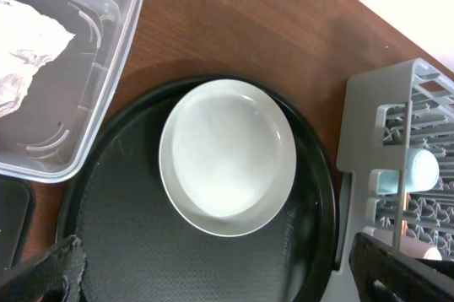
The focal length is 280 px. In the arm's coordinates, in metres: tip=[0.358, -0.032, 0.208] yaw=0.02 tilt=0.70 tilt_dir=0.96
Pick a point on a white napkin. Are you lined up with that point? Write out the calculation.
White napkin: pixel (8, 39)
Spot straight below the gripper: (127, 200)
Gap right in the image ≈ -0.104 m
Gap up in the image ≈ 0.137 m
Image right, in the arm's axes = (cos(yaw), sin(yaw)) = (cos(0.02), sin(0.02)) = (1.000, 0.020)
Image up, in the arm's axes = (-sin(yaw), cos(yaw)) = (-0.020, 1.000)
Move = gap right × image right + gap up × image up = -0.104 × (1.000, 0.020) + 0.137 × (-0.020, 1.000) = (-0.107, 0.135) m
Goal = tip + move = (0.358, -0.032) + (-0.107, 0.135) = (0.251, 0.103) m
Length of the move = √((-0.107)² + 0.135²) = 0.172 m
Lined up (within 0.02 m)? 0.172 ≥ 0.02, so no
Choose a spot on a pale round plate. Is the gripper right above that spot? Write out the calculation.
Pale round plate: pixel (228, 150)
Spot straight below the gripper: (127, 200)
Gap right in the image ≈ 0.120 m
Gap up in the image ≈ 0.059 m
Image right, in the arm's axes = (cos(yaw), sin(yaw)) = (cos(0.02), sin(0.02)) = (1.000, 0.020)
Image up, in the arm's axes = (-sin(yaw), cos(yaw)) = (-0.020, 1.000)
Move = gap right × image right + gap up × image up = 0.120 × (1.000, 0.020) + 0.059 × (-0.020, 1.000) = (0.119, 0.061) m
Goal = tip + move = (0.358, -0.032) + (0.119, 0.061) = (0.477, 0.029) m
Length of the move = √(0.119² + 0.061²) = 0.134 m
Lined up (within 0.02 m)? 0.134 ≥ 0.02, so no
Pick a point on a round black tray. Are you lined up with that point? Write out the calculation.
Round black tray: pixel (158, 261)
Spot straight below the gripper: (127, 200)
Gap right in the image ≈ 0.035 m
Gap up in the image ≈ -0.069 m
Image right, in the arm's axes = (cos(yaw), sin(yaw)) = (cos(0.02), sin(0.02)) = (1.000, 0.020)
Image up, in the arm's axes = (-sin(yaw), cos(yaw)) = (-0.020, 1.000)
Move = gap right × image right + gap up × image up = 0.035 × (1.000, 0.020) + (-0.069) × (-0.020, 1.000) = (0.036, -0.068) m
Goal = tip + move = (0.358, -0.032) + (0.036, -0.068) = (0.394, -0.100) m
Length of the move = √(0.036² + (-0.068)²) = 0.077 m
Lined up (within 0.02 m)? 0.077 ≥ 0.02, so no
